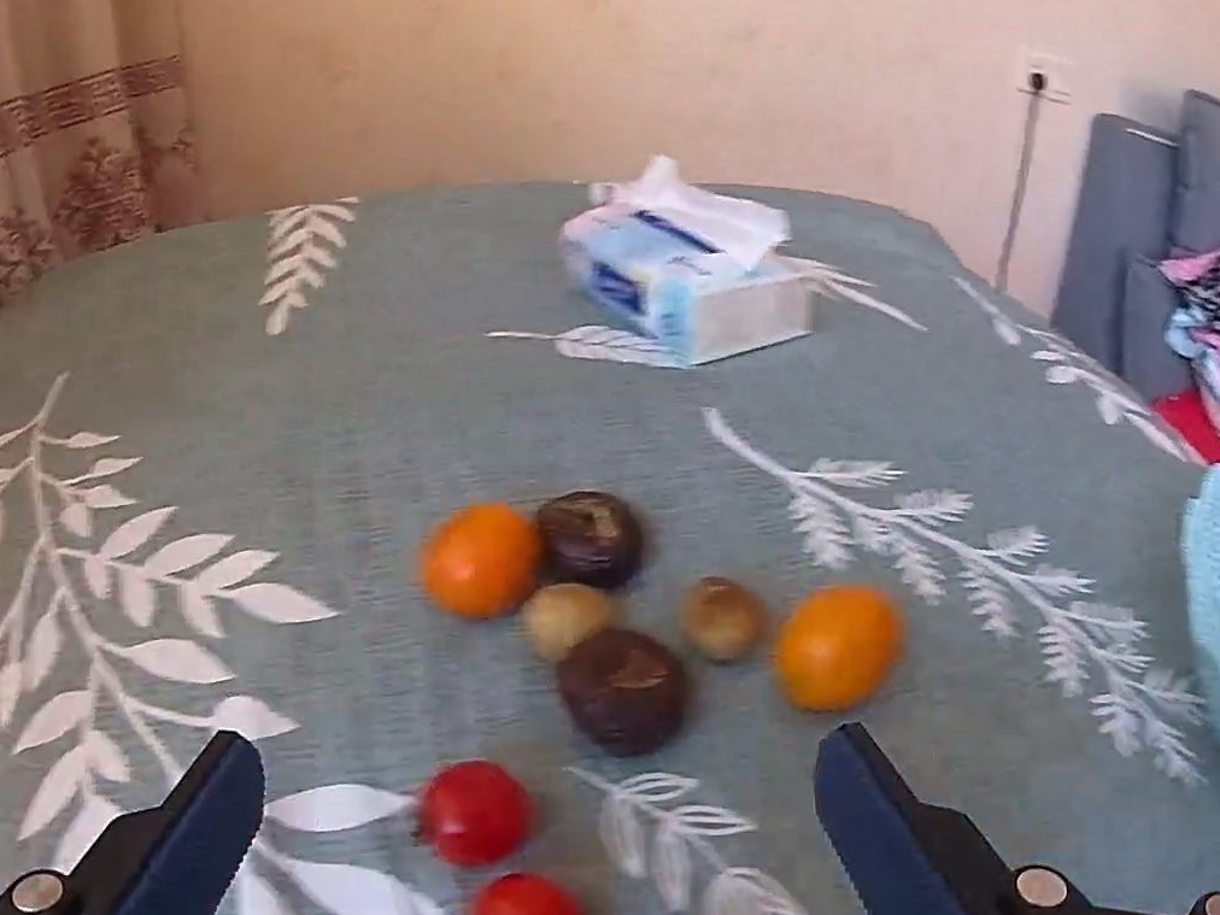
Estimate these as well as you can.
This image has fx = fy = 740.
Question: If the dark brown fruit at pixel [622, 682] had been mistakenly moved to exactly where the orange at pixel [837, 645] is, which way would it need to go back in the image, right or left? Return JSON.
Answer: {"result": "left"}

Question: In standard image coordinates, is the x value of the orange at pixel [837, 645] greater than half the image width? Return JSON.
Answer: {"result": "yes"}

